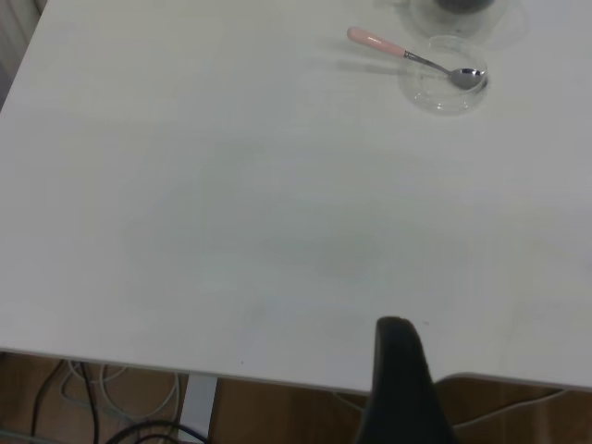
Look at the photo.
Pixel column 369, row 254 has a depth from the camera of 0.496 meters.
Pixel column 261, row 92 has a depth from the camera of 0.564 meters.
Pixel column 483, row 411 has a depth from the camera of 1.266 meters.
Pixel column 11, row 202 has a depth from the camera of 0.505 meters.
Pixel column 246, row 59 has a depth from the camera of 0.580 meters.
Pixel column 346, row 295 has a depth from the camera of 0.480 meters.
